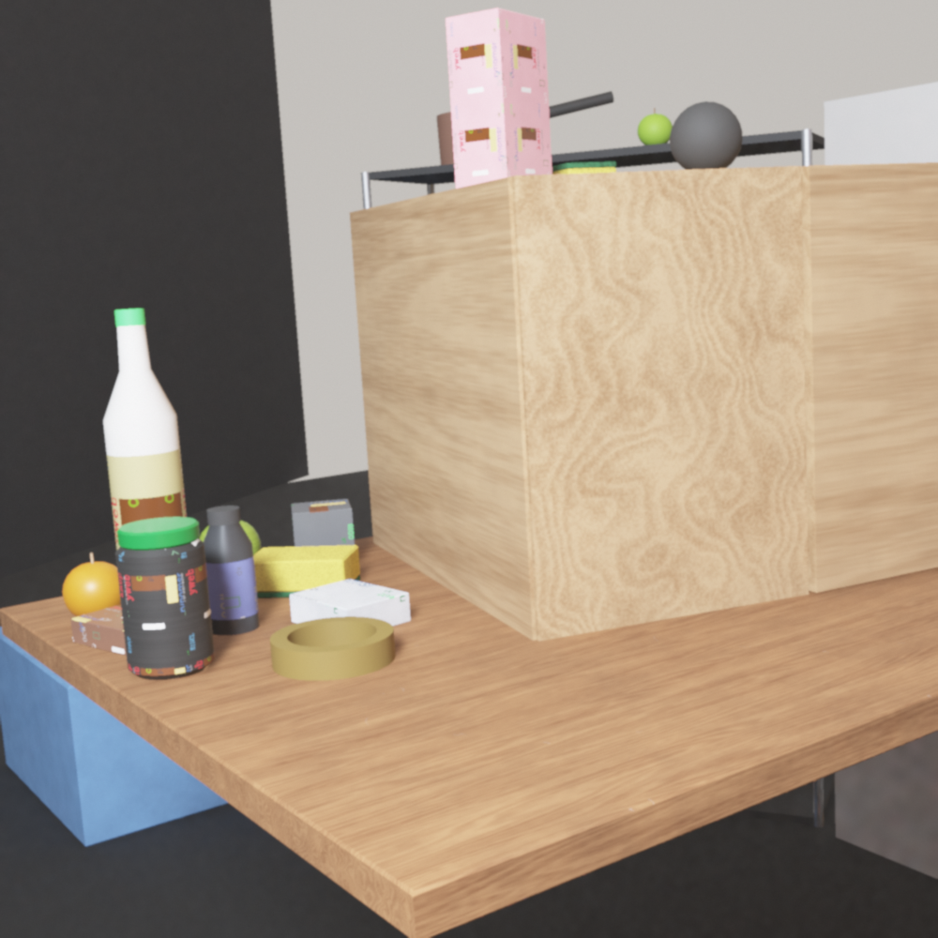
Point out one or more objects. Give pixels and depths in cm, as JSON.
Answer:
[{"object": "ball", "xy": [705, 137], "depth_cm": 115.6}]

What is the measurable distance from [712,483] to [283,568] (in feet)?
1.462

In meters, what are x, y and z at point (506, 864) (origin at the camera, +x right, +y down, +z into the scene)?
(0.021, 0.219, 0.708)

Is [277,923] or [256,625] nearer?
[256,625]

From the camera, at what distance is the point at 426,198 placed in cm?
123.8

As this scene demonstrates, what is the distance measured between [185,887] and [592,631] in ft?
4.283

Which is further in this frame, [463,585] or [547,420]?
[463,585]

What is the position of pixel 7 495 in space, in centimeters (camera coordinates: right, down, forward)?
(-166.8, 9.7, 460.5)

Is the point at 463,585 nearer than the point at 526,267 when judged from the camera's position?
No

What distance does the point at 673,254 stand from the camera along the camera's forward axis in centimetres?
110.7

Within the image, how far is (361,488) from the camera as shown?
19.788 feet

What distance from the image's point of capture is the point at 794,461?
118.0 centimetres

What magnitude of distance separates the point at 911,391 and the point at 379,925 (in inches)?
48.47

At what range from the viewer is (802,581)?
3.935ft

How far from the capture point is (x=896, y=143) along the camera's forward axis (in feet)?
6.234

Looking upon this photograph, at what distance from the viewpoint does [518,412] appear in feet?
3.555

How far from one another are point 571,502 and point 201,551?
31.7cm

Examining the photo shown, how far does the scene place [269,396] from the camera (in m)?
6.176
